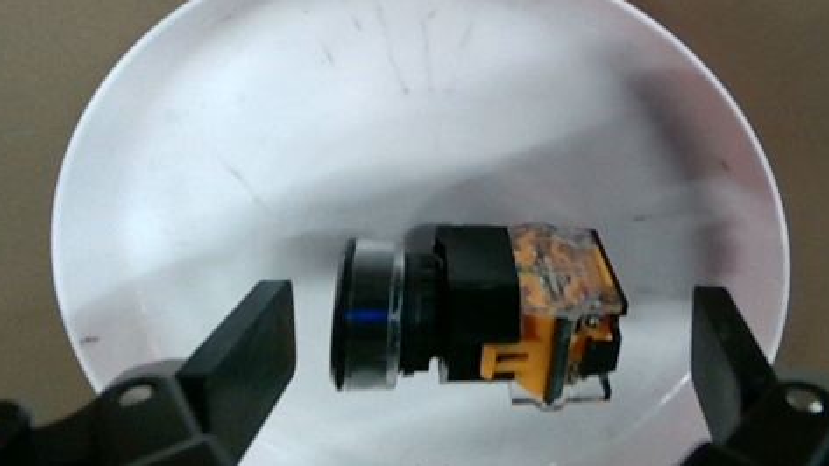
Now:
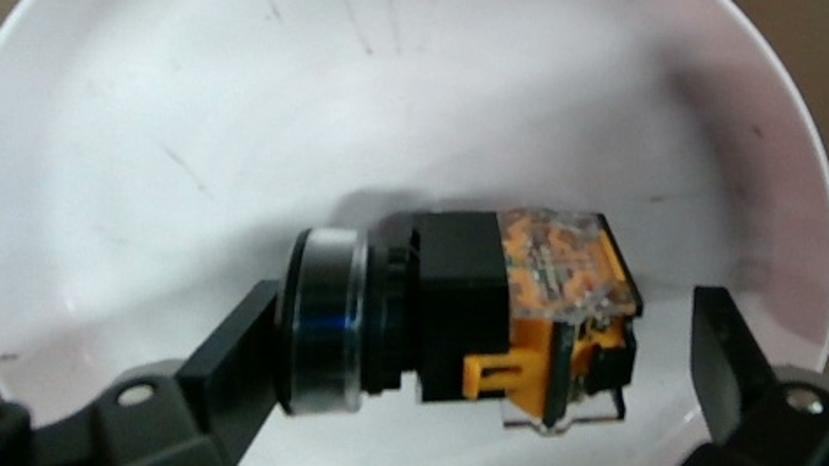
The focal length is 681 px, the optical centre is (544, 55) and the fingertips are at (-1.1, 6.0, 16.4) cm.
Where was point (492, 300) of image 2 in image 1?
[506, 300]
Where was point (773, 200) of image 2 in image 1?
[735, 221]
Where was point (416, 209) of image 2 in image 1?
[440, 221]
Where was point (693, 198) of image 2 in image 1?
[668, 218]
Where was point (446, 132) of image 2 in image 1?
[465, 156]
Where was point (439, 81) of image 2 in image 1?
[462, 115]
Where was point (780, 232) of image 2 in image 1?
[740, 246]
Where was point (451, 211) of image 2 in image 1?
[469, 224]
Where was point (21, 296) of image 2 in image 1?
[101, 289]
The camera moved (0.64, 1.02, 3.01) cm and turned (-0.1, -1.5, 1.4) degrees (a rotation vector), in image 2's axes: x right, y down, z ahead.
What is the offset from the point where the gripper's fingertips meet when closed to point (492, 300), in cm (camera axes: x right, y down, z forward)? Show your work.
Same point in image 1: (506, 300)
Lens distortion: small
With the camera's turn undone = (506, 300) rotated by (0.1, 1.5, -1.4) degrees = (530, 299)
Disparity in x = 530 - 492 = 38 px
Pixels from centre = 530 - 544 = -14 px
Depth = (focal length * move right - pixels from centre * move ahead) / disparity = (681 * 0.64 - (-14) * 3.01) / 38 = (435.84 - (-42.14)) / 38 = 477.98 / 38 = 12.6 cm
Right of the camera = (x - centre x) * depth / focal length = (492 - 544) * 12.6 / 681 = -1.0 cm
Down from the camera = (y - centre y) * depth / focal length = (300 - 55) * 12.6 / 681 = 4.5 cm
Offset = (right, down, depth) - fingertips = (-1.0, 4.5, 12.6) - (-1.1, 6.0, 16.4) = (0.1, -1.5, -3.8) cm
Would closing now pinch that exact spot? no
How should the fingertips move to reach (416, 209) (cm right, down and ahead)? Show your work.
Same point in image 1: (440, 221)
Lens distortion: small
With the camera's turn undone = (440, 221) rotated by (0.1, 1.5, -1.4) degrees = (462, 221)
Disparity in x = 462 - 416 = 46 px
Pixels from centre = 462 - 544 = -82 px
Depth = (focal length * move right - pixels from centre * move ahead) / disparity = (681 * 0.64 - (-82) * 3.01) / 46 = (435.84 - (-246.82)) / 46 = 682.66 / 46 = 14.8 cm
Right of the camera = (x - centre x) * depth / focal length = (416 - 544) * 14.8 / 681 = -2.8 cm
Down from the camera = (y - centre y) * depth / focal length = (209 - 55) * 14.8 / 681 = 3.3 cm
Offset = (right, down, depth) - fingertips = (-2.8, 3.3, 14.8) - (-1.1, 6.0, 16.4) = (-1.7, -2.7, -1.6) cm
Would closing now pinch that exact spot? no
